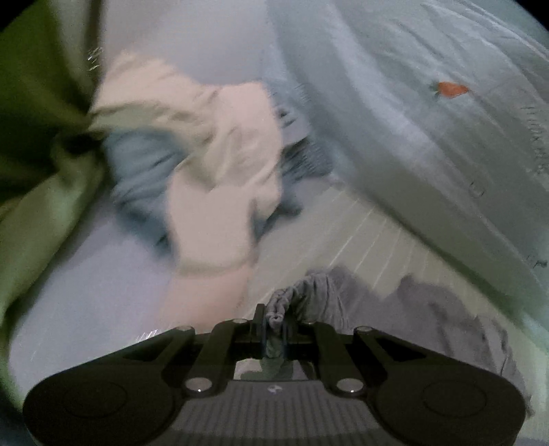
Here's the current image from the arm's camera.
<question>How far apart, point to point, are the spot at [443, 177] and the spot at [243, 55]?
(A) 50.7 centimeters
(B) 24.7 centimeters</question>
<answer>(A)</answer>
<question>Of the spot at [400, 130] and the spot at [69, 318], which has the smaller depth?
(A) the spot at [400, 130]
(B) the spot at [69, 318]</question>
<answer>(B)</answer>
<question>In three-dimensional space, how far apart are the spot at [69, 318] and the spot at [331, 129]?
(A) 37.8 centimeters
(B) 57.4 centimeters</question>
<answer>(B)</answer>
